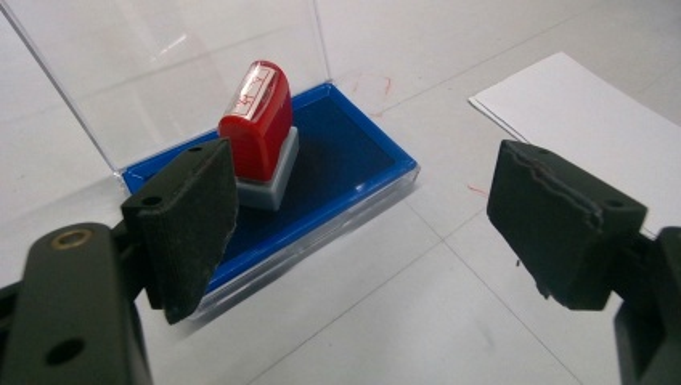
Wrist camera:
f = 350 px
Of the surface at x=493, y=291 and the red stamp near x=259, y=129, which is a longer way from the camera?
surface at x=493, y=291
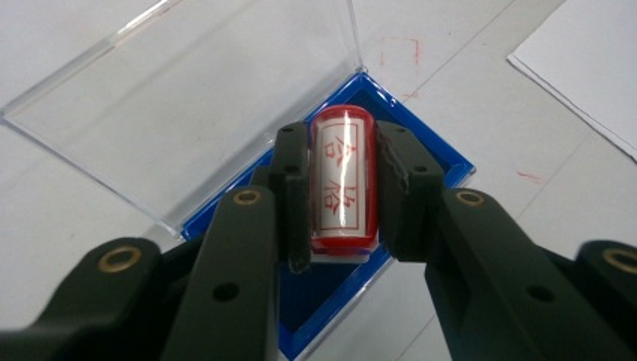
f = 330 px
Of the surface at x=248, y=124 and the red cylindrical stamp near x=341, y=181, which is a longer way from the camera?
surface at x=248, y=124
